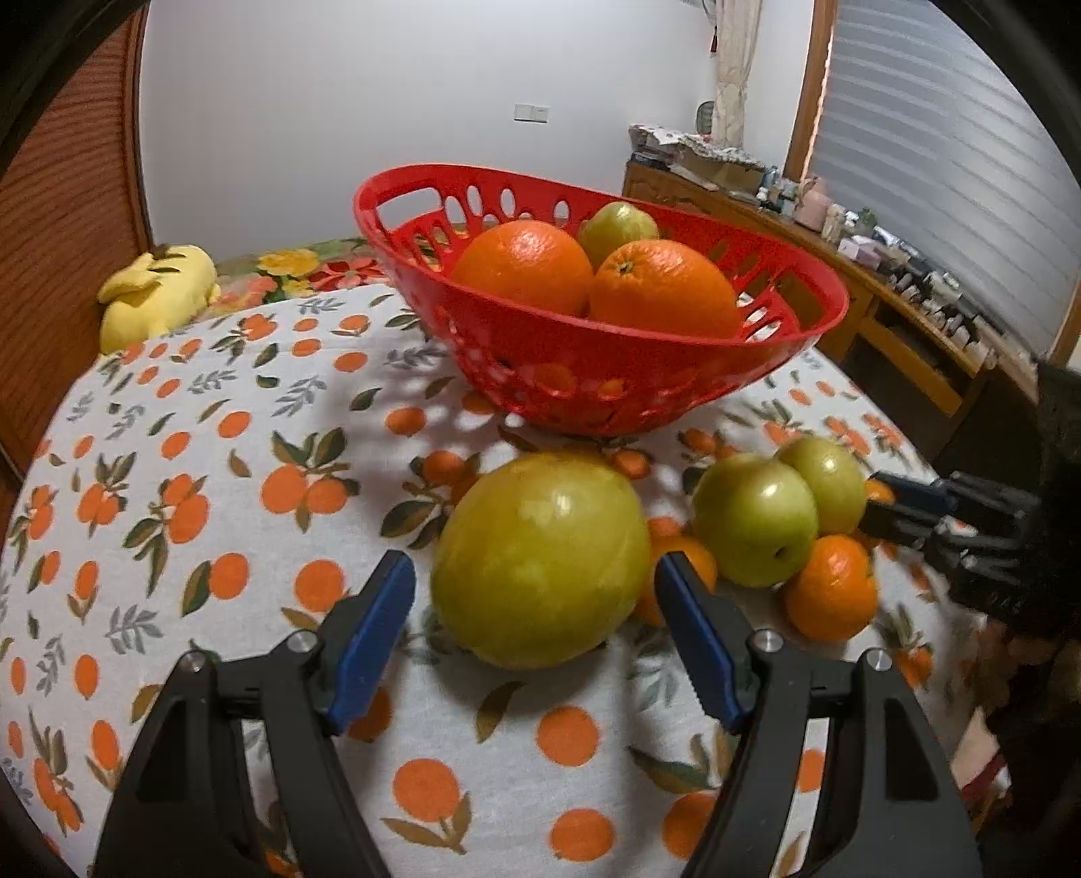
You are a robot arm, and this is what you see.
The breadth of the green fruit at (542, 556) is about 5.6 cm.
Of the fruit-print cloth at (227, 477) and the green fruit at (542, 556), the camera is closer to the green fruit.
